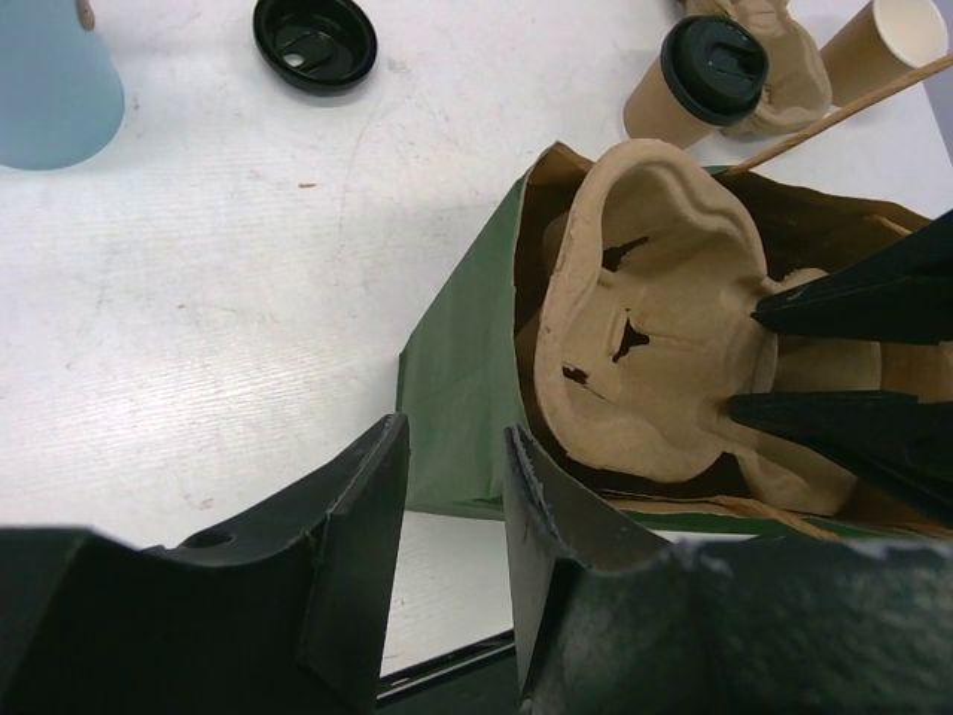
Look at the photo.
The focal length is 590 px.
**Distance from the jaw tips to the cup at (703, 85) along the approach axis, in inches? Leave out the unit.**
13.7

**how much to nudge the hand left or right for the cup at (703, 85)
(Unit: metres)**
right by 0.168

